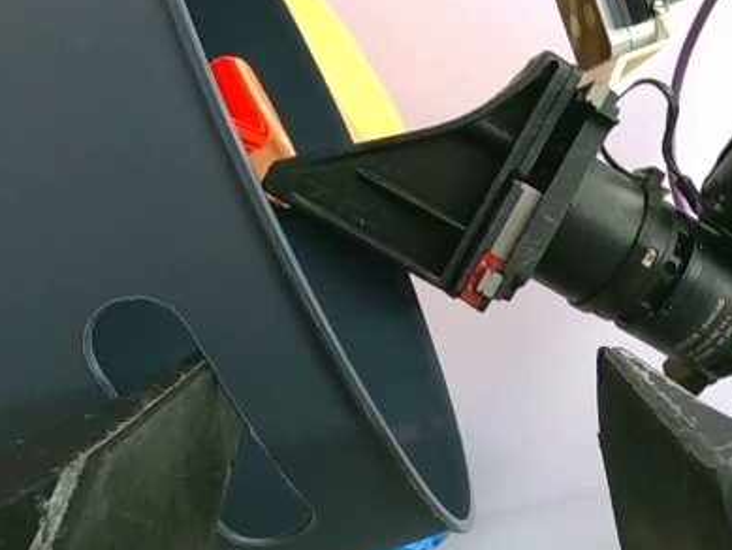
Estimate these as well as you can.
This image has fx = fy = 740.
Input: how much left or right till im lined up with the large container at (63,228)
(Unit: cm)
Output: left 6
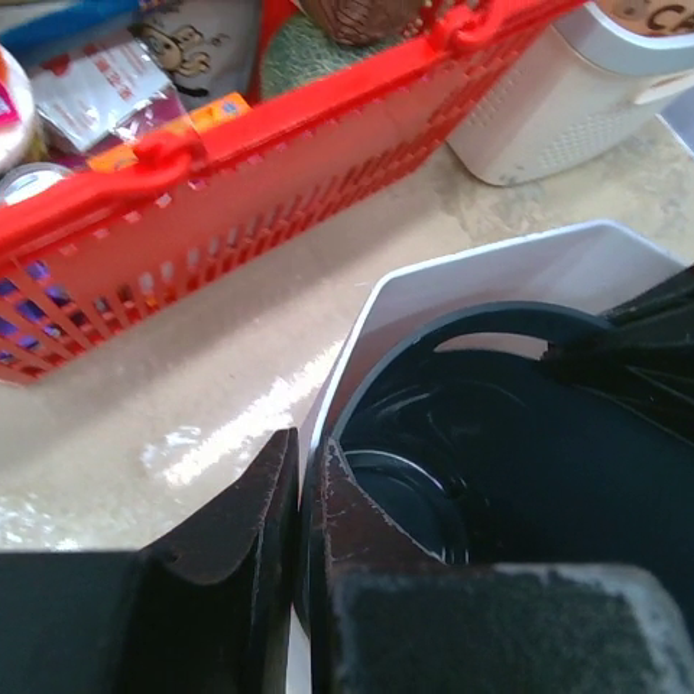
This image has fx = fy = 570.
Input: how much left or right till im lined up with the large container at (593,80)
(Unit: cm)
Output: right 19
